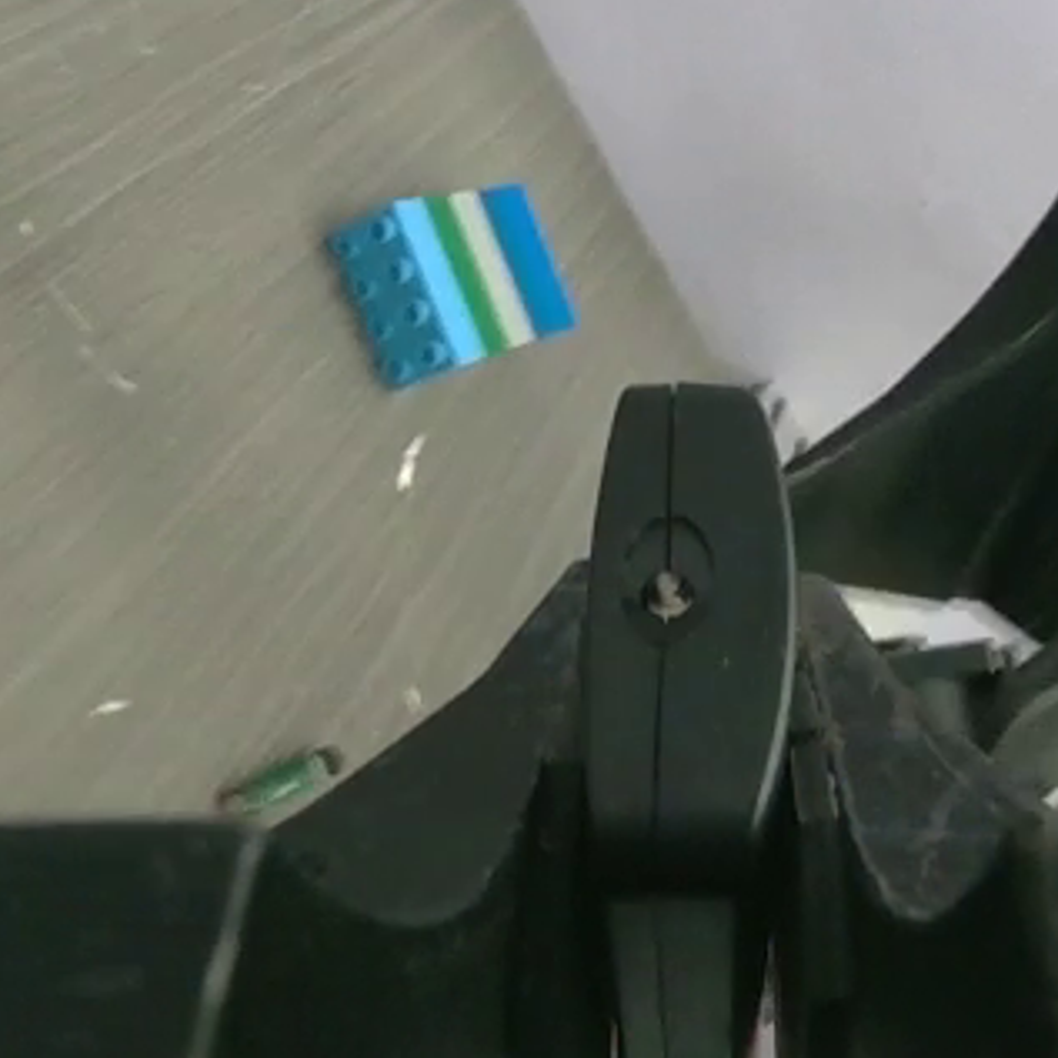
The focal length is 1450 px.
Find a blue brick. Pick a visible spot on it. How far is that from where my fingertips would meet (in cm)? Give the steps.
Where the fingertips would meet: pixel (683, 592), depth ~ 14.9 cm
Blue brick: pixel (405, 295), depth ~ 52.3 cm
Forward = object depth - fingertip depth = 52.3 - 14.9 = 37.4 cm
Right of the fingertips ~ -10.9 cm
Down from the fingertips ~ -6.2 cm
Total distance = sqrt(forward**2 + right**2 + down**2) = sqrt(37.4**2 + (-10.9)**2 + (-6.2)**2) = 39.4 cm
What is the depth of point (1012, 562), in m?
0.28
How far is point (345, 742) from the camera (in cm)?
45.4
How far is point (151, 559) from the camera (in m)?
0.41
